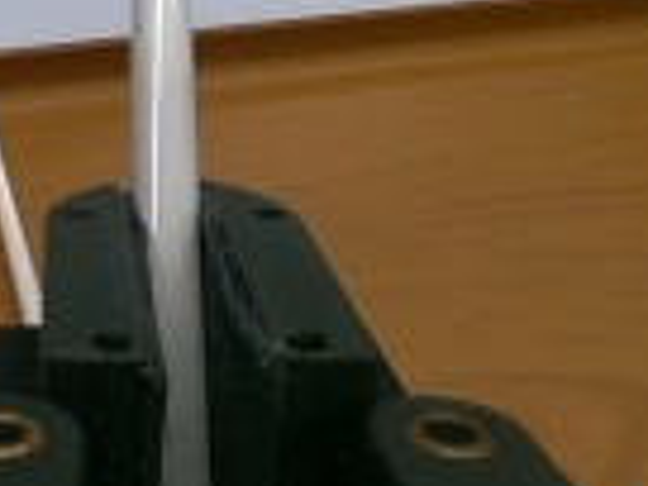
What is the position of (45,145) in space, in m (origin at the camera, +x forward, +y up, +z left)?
(0.248, 0.024, 0.068)

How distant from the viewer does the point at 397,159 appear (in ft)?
0.909

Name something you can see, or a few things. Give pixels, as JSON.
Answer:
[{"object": "thin white chopstick", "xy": [164, 121]}]

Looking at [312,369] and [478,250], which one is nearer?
[312,369]

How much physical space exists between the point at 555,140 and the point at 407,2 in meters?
0.065

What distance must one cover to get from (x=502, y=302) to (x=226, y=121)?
0.262 ft

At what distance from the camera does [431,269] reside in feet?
0.836

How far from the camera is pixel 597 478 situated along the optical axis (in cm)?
22.8

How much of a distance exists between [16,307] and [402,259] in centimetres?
9.1

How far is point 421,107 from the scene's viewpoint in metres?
0.293

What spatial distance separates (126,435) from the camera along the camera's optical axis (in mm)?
75

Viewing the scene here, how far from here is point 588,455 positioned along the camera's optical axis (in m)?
0.231

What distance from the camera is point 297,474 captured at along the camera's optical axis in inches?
3.03

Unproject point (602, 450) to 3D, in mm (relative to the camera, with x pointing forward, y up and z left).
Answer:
(233, -42, -54)

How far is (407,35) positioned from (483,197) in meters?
0.057

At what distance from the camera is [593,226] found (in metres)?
0.277
